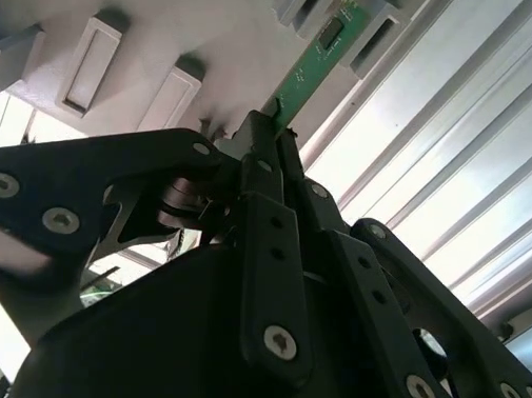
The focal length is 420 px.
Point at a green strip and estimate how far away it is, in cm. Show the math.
Location: (309, 72)
Opposite edges: (275, 121), (358, 6)
Apparent span = √((358 - 275)² + (121 - 6)²) = 142 px
Actual span ≈ 5.0 cm
Distance from the camera = focal length · actual span / apparent span = 420 · 5.0 / 142 = 14.8 cm
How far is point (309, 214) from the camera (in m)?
0.12
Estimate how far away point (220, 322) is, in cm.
7.3
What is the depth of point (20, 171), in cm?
8.0
